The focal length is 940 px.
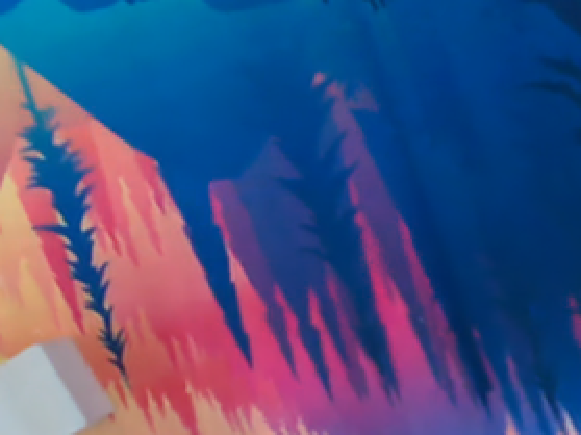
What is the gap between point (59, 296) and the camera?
1.077ft

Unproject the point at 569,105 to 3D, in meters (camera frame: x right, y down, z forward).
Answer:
(0.094, -0.038, 0.313)

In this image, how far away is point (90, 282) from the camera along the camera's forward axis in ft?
1.075

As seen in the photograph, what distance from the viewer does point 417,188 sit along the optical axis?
1.040 feet

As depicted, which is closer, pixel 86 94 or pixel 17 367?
pixel 17 367

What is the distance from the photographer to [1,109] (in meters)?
0.336

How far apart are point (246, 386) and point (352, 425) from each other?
38 millimetres

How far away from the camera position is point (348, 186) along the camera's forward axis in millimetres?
320

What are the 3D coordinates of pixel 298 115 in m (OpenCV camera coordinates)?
(0.003, -0.035, 0.324)

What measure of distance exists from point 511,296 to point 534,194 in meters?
0.035

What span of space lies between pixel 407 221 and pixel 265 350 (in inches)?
2.57

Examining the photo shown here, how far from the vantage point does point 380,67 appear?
0.322 metres

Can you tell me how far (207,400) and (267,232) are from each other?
6.1 centimetres

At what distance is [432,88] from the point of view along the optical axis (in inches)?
12.57

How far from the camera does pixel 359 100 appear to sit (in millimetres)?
322

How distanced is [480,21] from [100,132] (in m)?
0.135

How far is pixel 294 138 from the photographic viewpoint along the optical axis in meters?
0.323

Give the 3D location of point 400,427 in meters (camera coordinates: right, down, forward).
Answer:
(0.037, 0.071, 0.312)

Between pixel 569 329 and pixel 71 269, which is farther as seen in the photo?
pixel 71 269

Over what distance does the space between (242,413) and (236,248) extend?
56 mm
